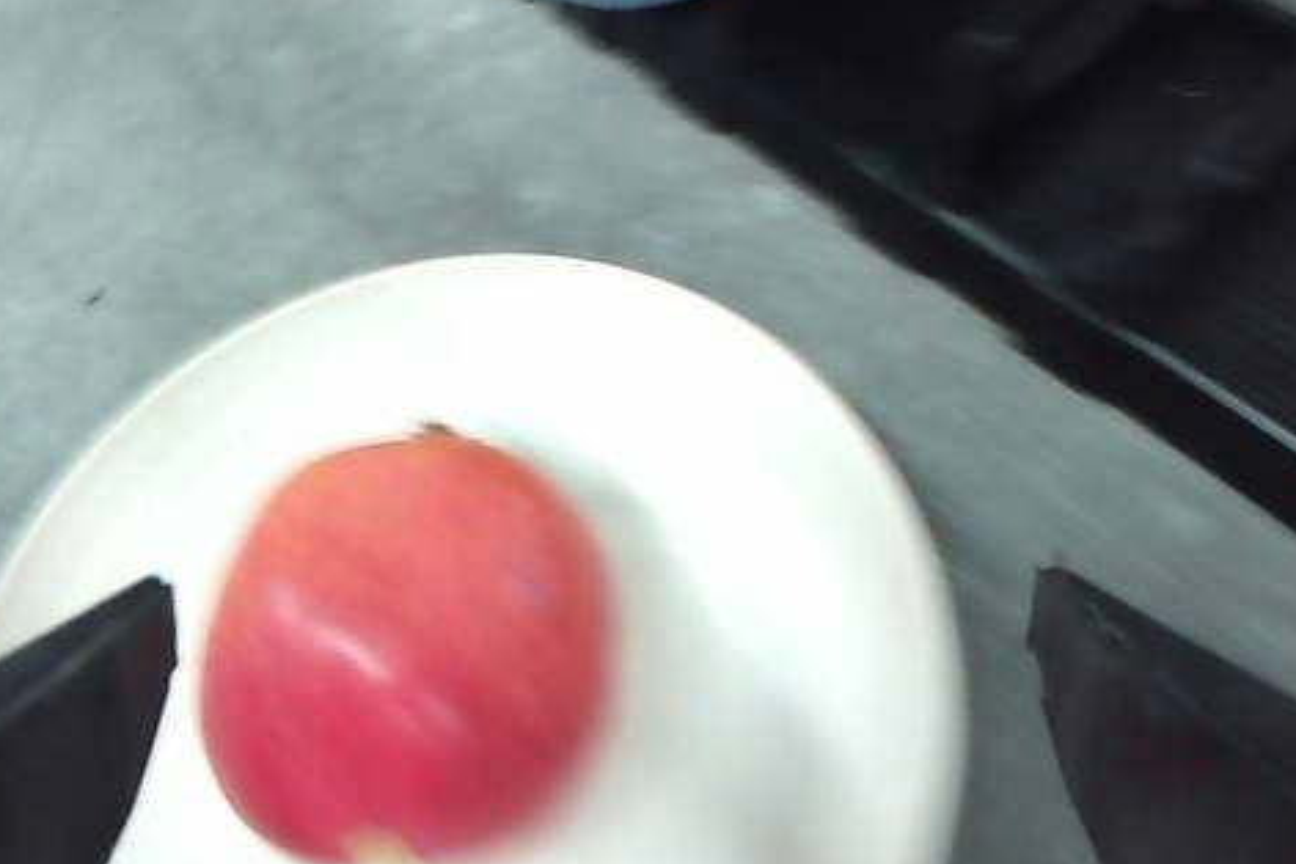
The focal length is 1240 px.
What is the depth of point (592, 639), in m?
0.225
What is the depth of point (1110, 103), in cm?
31.1
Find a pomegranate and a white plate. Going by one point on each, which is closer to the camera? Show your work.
Pomegranate: pixel (408, 628), depth ≈ 20.3 cm
White plate: pixel (752, 829), depth ≈ 24.3 cm
Depths: 20.3 < 24.3
Answer: pomegranate
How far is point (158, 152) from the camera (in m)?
0.372
